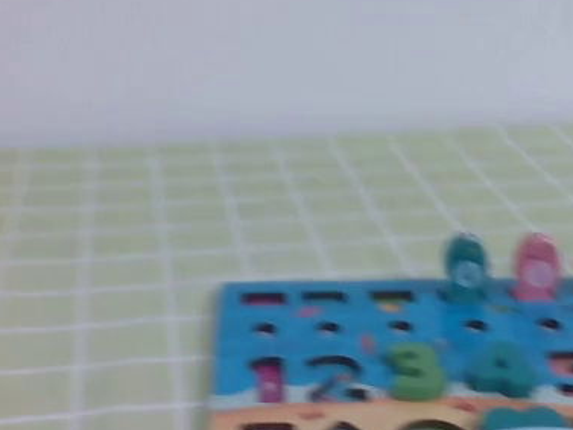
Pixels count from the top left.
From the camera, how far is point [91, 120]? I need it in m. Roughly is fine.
That's 0.68 m.
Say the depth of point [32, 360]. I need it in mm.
Roughly 432 mm.
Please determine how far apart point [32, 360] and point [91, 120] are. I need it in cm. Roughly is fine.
Approximately 28 cm.
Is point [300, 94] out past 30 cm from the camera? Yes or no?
yes
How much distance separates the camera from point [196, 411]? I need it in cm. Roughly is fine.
40 cm or so.
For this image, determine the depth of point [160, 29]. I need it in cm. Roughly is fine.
Maybe 66 cm.
